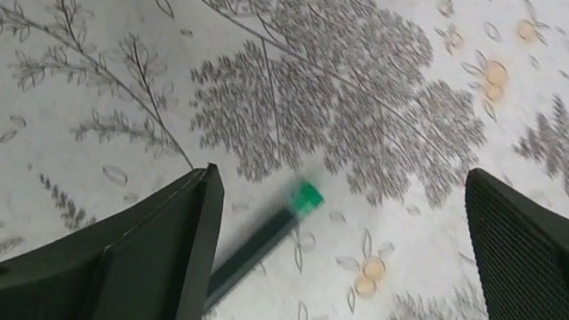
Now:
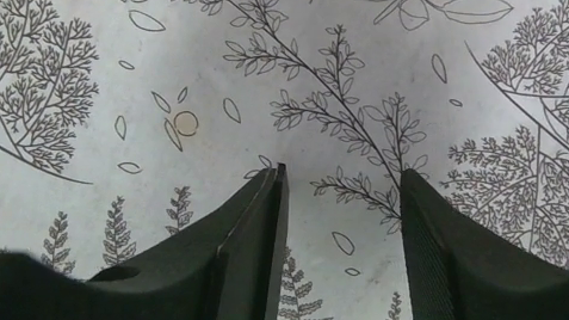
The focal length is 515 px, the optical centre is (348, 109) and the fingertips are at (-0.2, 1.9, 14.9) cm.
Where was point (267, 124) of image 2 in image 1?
[11, 87]
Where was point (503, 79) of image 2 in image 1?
[223, 5]
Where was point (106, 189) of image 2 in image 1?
out of view
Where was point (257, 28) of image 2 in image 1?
out of view
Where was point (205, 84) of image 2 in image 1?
out of view
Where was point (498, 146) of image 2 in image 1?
[231, 62]
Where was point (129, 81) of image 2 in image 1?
out of view
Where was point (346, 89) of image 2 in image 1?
[81, 39]
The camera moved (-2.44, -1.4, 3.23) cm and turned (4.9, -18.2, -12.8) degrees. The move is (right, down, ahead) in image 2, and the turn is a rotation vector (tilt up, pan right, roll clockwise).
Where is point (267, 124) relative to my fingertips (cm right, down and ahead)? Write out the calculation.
Match in image 1: (11, 87)
Lens distortion: too large to triangulate
Estimated depth ≈ 15.2 cm
Right of the camera = (x - centre x) * depth / focal length = (267 - 348) * 15.2 / 515 = -2.4 cm
Down from the camera = (y - centre y) * depth / focal length = (124 - 109) * 15.2 / 515 = 0.4 cm
From the fingertips = (right, down, depth) - fingertips = (-2.4, 0.4, 15.2) - (-0.2, 1.9, 14.9) = (-2.2, -1.5, 0.3) cm
Between the fingers? maybe
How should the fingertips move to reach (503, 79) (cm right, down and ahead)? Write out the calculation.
Match in image 1: (223, 5)
Lens distortion: small
Corrected for the turn = (223, 5) rotated by (-4.9, 18.2, 12.8) degrees = (409, 45)
Shift in x = 409 - 503 = -94 px
Pixels from centre = 409 - 348 = 61 px
Depth = (focal length * move right - pixels from centre * move ahead) / shift = (515 * (-2.44) - 61 * 3.23) / (-94) = (-1256.6 - 197.03) / (-94) = -1453.63 / (-94) = 15.5 cm
Right of the camera = (x - centre x) * depth / focal length = (503 - 348) * 15.5 / 515 = 4.7 cm
Down from the camera = (y - centre y) * depth / focal length = (79 - 109) * 15.5 / 515 = -0.9 cm
From the fingertips = (right, down, depth) - fingertips = (4.7, -0.9, 15.5) - (-0.2, 1.9, 14.9) = (4.9, -2.8, 0.6) cm
Between the fingers? no
